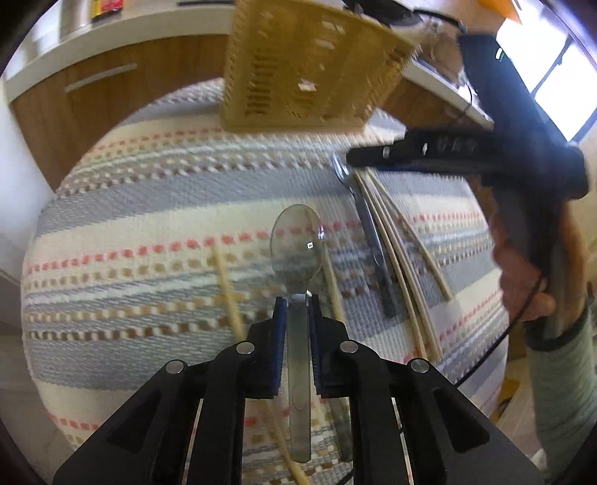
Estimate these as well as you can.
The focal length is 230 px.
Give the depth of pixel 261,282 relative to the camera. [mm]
Looks like 154 mm.
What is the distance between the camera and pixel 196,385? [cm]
The camera is 6.3 cm from pixel 196,385.
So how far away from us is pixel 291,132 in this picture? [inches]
Maybe 8.9 in.
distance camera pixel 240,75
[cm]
Estimated at 15.0 cm.
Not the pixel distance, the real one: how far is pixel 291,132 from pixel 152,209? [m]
They're about 0.161 m apart.
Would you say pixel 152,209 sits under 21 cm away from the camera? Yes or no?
yes
